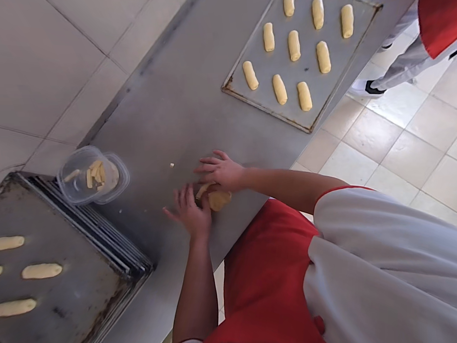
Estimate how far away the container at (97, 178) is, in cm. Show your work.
Edge pixels: (56, 177), (130, 177)
True size ~ 24.0 cm
Size in pixels = 130 - 56 = 74 px
Focal length ~ 190 px
Depth = focal length * true size / size in pixels = 190 * 24.0 / 74 = 61.6 cm
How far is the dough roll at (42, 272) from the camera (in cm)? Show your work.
Edge pixels: (21, 274), (62, 268)
True size ~ 10.2 cm
Size in pixels = sqrt((62 - 21)**2 + (274 - 268)**2) = 41 px
Depth = focal length * true size / size in pixels = 190 * 10.2 / 41 = 47.3 cm
